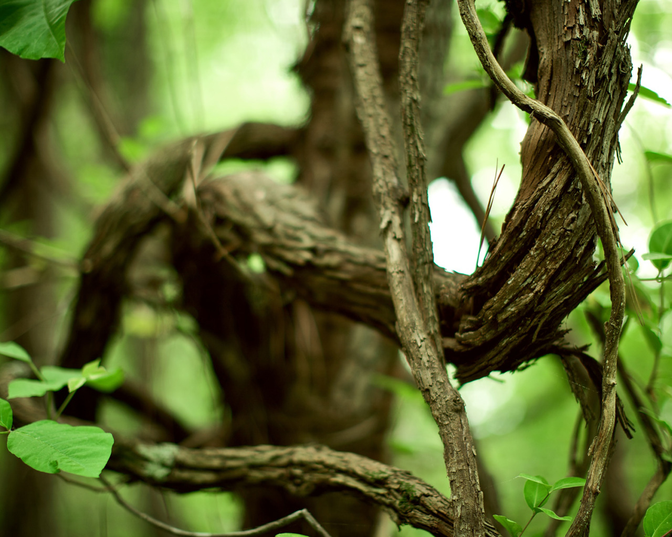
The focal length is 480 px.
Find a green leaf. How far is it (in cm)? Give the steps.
Location: (62, 448)
Edges: (7, 441), (109, 453)
Span in the image = sqrt((109 - 7)^2 + (453 - 441)^2) = 103 px
Actual span ≈ 5.4 cm
Depth = focal length * actual span / span in the image = 480 * 5.4 / 103 = 25.2 cm
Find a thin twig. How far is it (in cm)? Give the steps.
Location: (487, 211)
Edges: (475, 267), (503, 163)
Span in the image = sqrt((503 - 475)^2 + (267 - 163)^2) = 108 px
Actual span ≈ 6.0 cm
Depth = focal length * actual span / span in the image = 480 * 6.0 / 108 = 26.7 cm
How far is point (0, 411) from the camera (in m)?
0.256
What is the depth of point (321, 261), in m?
0.398
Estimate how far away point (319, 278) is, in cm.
39.6
